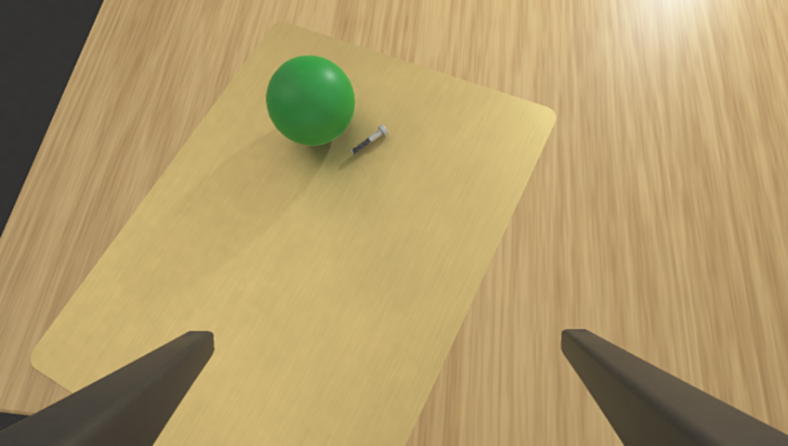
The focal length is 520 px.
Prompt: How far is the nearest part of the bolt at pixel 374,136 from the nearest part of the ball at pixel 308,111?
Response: 13 millimeters.

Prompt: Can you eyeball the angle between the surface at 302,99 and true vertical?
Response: 54 degrees.

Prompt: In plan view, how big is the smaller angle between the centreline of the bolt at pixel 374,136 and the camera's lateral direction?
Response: 37 degrees.

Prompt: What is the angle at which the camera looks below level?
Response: 65 degrees.

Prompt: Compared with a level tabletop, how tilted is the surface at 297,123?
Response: 64 degrees.

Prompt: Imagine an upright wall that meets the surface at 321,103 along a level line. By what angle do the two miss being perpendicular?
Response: 49 degrees.

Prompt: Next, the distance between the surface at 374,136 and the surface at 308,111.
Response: 63 millimeters.

